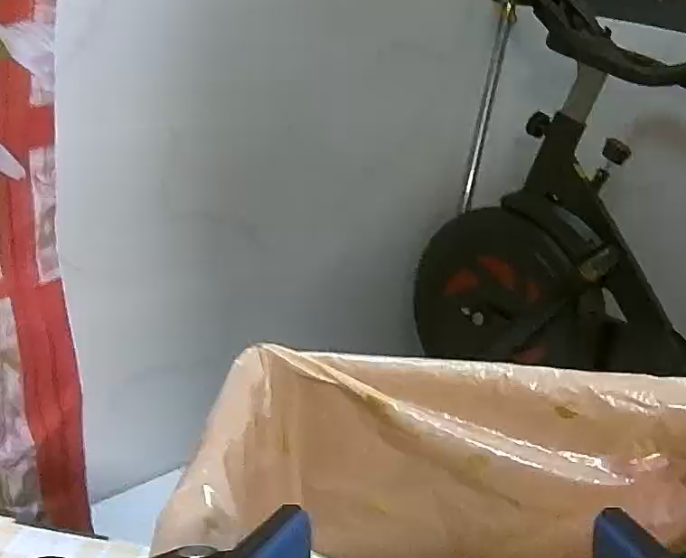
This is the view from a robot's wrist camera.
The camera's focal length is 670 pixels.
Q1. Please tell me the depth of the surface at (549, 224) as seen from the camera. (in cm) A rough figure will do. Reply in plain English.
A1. Close to 126 centimeters.

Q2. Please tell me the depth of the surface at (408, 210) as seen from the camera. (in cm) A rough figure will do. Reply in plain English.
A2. Close to 155 centimeters.

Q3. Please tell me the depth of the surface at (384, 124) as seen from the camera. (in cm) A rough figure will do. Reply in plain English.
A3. Close to 143 centimeters.

